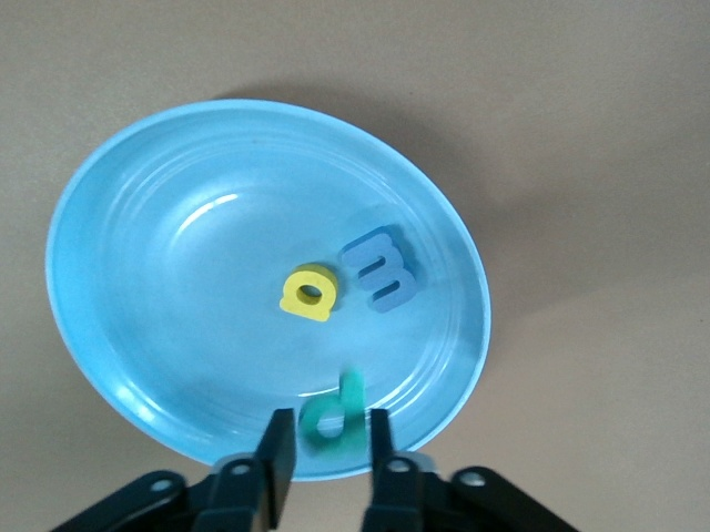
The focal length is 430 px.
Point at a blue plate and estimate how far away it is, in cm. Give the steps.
Position in the image: (166, 277)
Edge pixels: (49, 295), (480, 262)
Size in pixels = sqrt((480 - 49)**2 + (295 - 262)**2) = 432 px
Real size ~ 18.7 cm
Depth = focal length * real size / size in pixels = 430 * 18.7 / 432 = 18.6 cm
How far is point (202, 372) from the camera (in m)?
0.230
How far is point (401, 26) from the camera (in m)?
0.157
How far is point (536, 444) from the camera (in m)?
0.247
